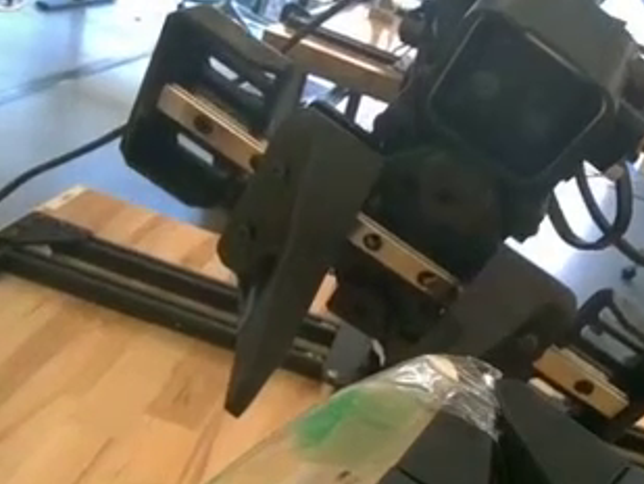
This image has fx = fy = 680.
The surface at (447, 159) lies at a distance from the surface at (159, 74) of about 3.4 inches.
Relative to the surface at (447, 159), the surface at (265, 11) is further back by 170.4 inches.
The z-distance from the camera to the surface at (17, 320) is 23.6 inches.
